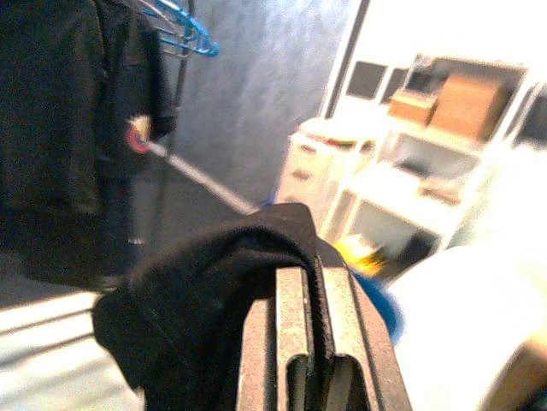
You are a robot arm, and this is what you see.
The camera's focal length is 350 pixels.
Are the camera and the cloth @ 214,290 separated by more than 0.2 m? nope
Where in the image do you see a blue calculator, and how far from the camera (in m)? I'd need a view that shows the blue calculator, and this one doesn't.
